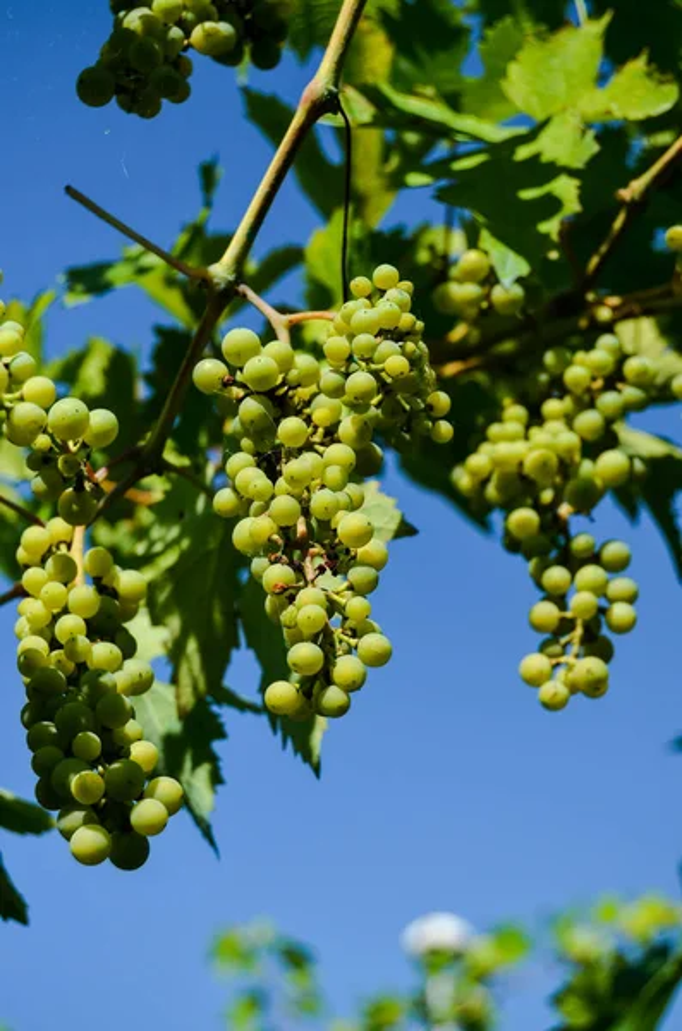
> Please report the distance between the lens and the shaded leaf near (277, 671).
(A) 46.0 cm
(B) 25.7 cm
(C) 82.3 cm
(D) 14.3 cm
C
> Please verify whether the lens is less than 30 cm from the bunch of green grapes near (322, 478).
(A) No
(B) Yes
A
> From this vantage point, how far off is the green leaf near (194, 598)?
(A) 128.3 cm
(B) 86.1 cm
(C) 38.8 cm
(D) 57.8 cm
B
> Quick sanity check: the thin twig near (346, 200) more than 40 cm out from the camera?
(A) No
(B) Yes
B
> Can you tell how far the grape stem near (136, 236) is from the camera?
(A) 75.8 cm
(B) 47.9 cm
A
